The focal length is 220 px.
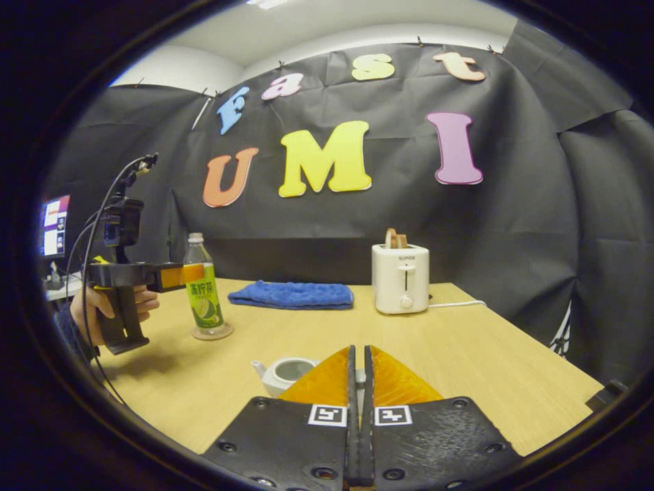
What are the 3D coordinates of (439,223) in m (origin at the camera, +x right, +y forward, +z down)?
(0.360, 0.635, -0.084)

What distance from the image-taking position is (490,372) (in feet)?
0.612

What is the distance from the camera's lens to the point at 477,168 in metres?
0.544

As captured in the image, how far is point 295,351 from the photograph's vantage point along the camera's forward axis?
0.328 metres

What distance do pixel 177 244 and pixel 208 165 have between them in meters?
0.479

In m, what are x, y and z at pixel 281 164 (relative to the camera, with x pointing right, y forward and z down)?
(-0.190, 0.807, -0.360)

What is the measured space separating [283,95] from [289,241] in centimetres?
85.1

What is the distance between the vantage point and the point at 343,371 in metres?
0.106

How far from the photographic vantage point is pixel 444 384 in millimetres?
193

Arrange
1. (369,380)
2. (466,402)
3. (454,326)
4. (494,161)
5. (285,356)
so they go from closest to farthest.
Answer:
(466,402) → (369,380) → (285,356) → (454,326) → (494,161)

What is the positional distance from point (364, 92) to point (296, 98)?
0.323 metres

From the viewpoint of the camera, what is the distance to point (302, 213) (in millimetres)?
762

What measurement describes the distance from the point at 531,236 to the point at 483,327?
0.431 m

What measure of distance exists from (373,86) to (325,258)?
863 millimetres

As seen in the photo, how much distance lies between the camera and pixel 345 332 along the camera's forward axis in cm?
39.9

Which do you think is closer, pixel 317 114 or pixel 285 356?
pixel 285 356

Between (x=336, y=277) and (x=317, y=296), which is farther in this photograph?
(x=336, y=277)

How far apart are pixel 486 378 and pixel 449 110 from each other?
902 mm

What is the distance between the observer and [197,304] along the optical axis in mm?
344

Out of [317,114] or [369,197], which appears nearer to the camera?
[369,197]

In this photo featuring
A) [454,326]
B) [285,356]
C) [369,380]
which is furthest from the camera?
[454,326]

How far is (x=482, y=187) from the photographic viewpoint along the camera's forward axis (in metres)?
0.551

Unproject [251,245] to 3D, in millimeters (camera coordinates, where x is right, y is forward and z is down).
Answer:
(-293, 816, -2)
